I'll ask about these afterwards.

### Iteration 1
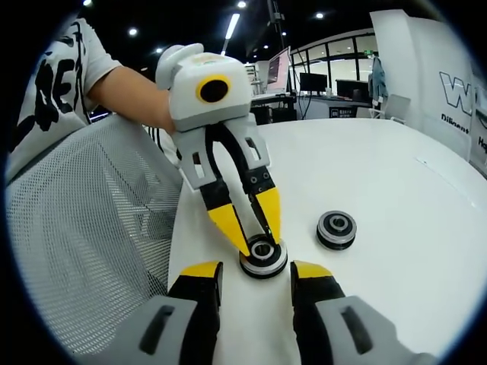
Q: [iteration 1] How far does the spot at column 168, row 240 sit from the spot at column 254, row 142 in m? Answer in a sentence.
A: distance from the spot at column 254, row 142 to the spot at column 168, row 240 is roughly 0.172 metres

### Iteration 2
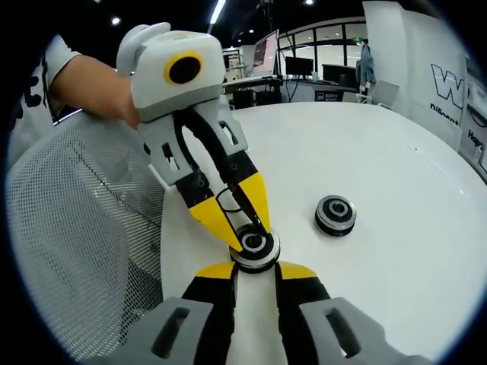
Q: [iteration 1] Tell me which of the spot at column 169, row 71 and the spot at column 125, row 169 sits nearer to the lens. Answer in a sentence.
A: Of the spot at column 169, row 71 and the spot at column 125, row 169, the lower depth value goes to the spot at column 169, row 71.
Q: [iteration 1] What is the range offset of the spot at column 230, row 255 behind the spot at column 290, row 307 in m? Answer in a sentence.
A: Seen from the camera, the spot at column 230, row 255 lies further off than the spot at column 290, row 307 by about 0.053 metres.

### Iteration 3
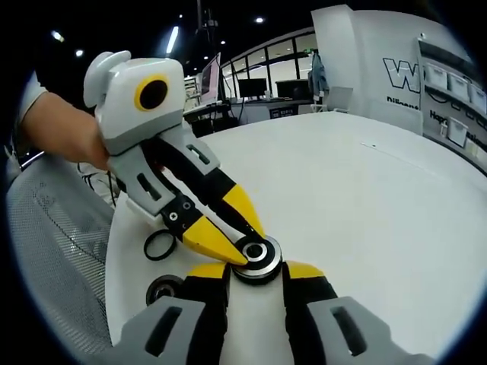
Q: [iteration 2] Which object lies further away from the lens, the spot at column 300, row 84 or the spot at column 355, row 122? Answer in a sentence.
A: As for the spot at column 300, row 84 and the spot at column 355, row 122, the farther away is the spot at column 300, row 84.
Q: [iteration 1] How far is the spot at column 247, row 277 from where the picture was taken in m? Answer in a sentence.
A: From the lens, the spot at column 247, row 277 is about 0.129 metres away.
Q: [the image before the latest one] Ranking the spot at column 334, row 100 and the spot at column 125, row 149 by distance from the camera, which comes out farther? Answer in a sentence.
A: Of the pair the spot at column 334, row 100 and the spot at column 125, row 149, the one farther out is the spot at column 334, row 100.
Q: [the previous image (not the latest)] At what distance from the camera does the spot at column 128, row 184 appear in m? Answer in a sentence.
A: Relative to the camera, the spot at column 128, row 184 sits at a depth of 0.174 metres.
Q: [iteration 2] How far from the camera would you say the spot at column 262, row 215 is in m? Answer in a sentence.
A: The distance between the lens and the spot at column 262, row 215 is 0.123 metres.
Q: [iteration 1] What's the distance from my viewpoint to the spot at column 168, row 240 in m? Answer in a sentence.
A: The distance between the lens and the spot at column 168, row 240 is 0.196 metres.
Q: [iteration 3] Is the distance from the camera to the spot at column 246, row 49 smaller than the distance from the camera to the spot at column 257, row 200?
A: No.
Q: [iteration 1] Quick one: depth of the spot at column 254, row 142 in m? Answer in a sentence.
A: Measured from the camera, the spot at column 254, row 142 is 0.149 metres away.
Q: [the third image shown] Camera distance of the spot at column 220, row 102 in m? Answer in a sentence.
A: The camera depth at the spot at column 220, row 102 is 0.611 metres.
